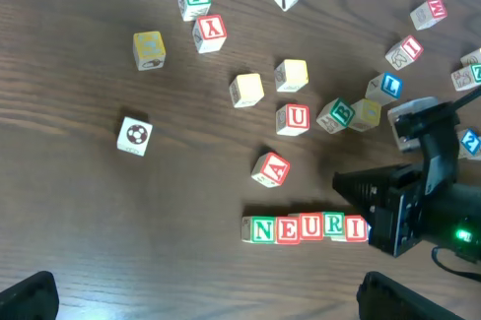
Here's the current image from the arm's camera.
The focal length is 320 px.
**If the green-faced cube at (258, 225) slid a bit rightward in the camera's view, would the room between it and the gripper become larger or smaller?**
larger

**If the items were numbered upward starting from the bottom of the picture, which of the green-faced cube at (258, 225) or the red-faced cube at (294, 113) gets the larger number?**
the red-faced cube

